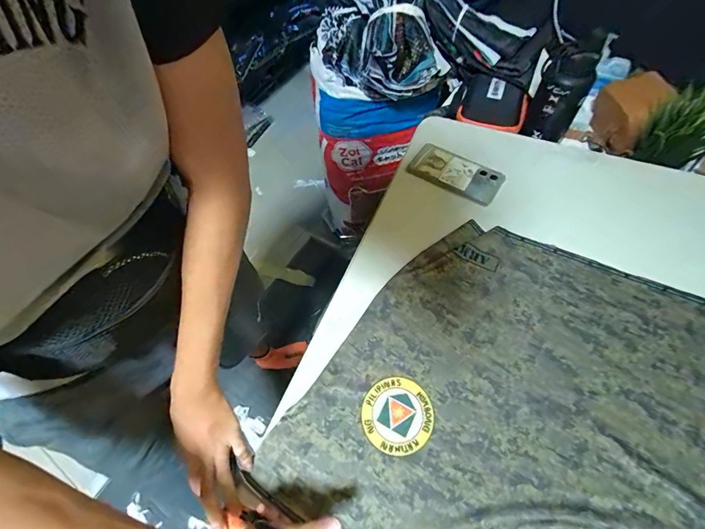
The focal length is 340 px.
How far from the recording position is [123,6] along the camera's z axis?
0.592ft

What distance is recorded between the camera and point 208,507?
1.286ft

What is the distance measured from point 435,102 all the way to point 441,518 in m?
1.012

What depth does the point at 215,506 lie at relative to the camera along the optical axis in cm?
39.4

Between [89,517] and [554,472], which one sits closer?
[89,517]

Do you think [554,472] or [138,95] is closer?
[138,95]

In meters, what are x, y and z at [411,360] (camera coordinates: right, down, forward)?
(0.084, 0.138, 0.492)

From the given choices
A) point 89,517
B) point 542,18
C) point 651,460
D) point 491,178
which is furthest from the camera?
point 542,18

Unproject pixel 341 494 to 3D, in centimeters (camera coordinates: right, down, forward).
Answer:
(-1.3, 27.7, 41.4)

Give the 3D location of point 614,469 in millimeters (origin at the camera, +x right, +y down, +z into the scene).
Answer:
(313, 245, 411)

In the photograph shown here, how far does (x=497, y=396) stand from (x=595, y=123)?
73.5 cm

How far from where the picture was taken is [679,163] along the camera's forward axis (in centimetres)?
70.0

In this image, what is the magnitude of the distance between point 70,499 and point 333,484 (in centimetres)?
26.3

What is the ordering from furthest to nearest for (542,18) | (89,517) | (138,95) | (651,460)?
1. (542,18)
2. (651,460)
3. (89,517)
4. (138,95)

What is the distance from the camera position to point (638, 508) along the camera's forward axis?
390 mm

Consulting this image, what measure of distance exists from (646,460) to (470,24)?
0.868 meters

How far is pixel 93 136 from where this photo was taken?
22.3 cm

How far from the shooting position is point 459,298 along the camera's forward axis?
0.537 m

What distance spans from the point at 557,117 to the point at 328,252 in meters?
0.998

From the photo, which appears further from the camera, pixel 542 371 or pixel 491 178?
pixel 491 178

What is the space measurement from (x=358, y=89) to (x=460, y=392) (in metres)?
0.775

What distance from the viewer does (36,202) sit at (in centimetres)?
22.7

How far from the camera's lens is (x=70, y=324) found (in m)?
0.305
